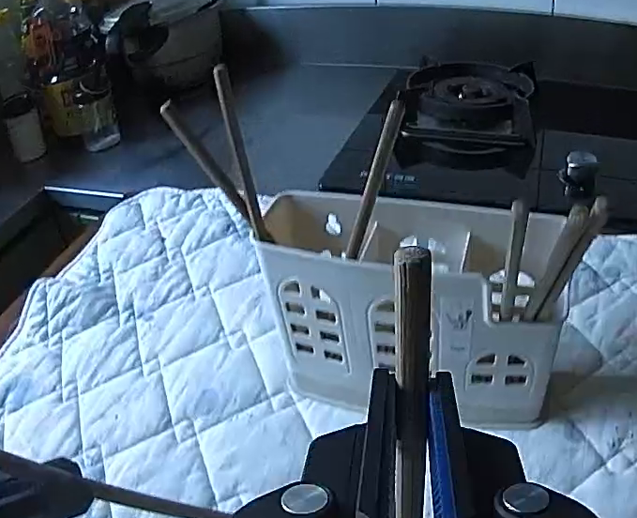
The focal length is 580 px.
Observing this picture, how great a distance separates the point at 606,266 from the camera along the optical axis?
498mm

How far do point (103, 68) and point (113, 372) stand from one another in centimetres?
59.4

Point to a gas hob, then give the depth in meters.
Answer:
[594,159], 0.643 meters

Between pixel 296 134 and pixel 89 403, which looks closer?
pixel 89 403

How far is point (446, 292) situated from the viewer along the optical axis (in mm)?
316

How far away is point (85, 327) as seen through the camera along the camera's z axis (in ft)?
1.723

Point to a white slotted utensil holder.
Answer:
(356, 312)

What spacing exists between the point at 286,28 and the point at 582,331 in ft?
2.838

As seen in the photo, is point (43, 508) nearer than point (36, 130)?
Yes

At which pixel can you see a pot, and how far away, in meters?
(180,43), 0.985 meters

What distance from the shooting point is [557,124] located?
796 mm

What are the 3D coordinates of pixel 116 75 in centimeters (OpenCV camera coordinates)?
(-39.5, -34.4, 102.4)

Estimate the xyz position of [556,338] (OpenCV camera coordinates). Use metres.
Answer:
(0.143, 0.049, 0.327)

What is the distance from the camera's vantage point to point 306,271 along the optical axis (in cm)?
34.7

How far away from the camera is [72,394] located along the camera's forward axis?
1.510ft

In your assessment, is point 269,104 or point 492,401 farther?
point 269,104

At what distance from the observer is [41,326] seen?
528 millimetres

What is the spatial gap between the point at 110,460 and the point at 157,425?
0.155 feet

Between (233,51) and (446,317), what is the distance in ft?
3.180

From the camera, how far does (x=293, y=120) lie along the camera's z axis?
35.16 inches
